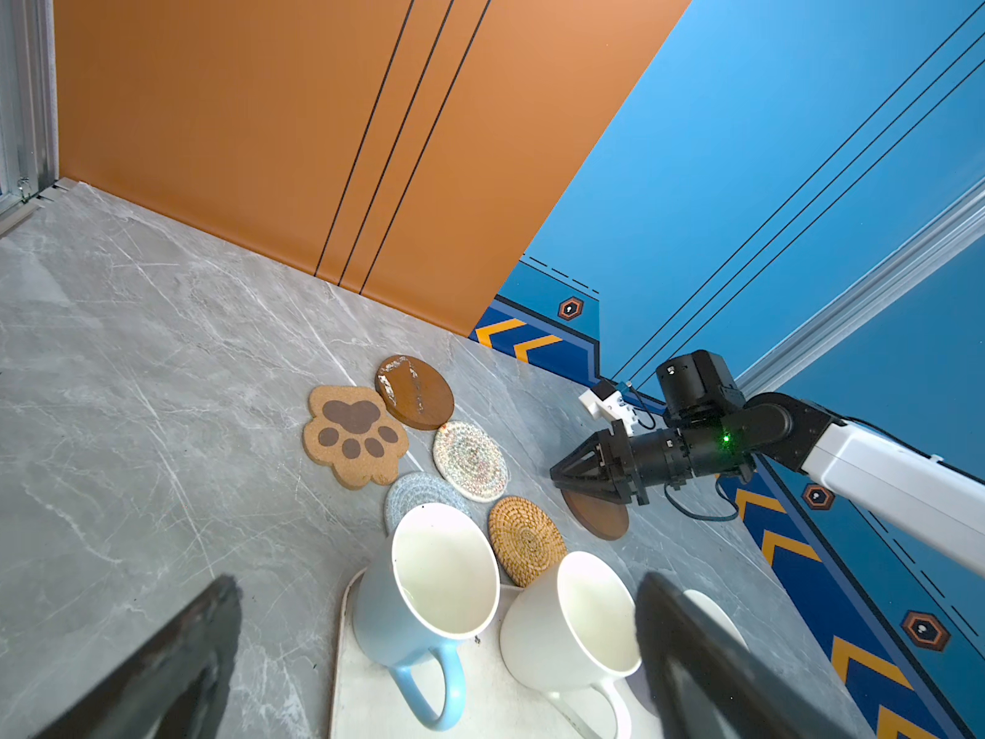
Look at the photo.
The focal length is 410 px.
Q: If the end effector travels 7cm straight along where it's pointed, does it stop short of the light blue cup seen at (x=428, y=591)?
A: yes
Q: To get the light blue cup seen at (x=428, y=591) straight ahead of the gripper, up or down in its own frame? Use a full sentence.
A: To aim directly at the light blue cup seen at (x=428, y=591), the end effector must shift, in its own frame, down.
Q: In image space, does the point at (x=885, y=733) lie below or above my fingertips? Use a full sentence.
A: The point at (x=885, y=733) appears below the fingertips in the picture.
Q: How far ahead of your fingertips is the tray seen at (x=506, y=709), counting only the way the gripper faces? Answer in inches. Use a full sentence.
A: Along the tool axis, the tray seen at (x=506, y=709) sits beyond the tool tip by 4.8in.
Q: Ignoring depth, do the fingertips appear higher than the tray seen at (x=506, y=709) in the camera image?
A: Yes.
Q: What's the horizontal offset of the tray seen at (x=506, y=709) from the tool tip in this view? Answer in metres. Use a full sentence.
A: The horizontal offset in the image from the tool tip to the tray seen at (x=506, y=709) is 0.057m to the right.
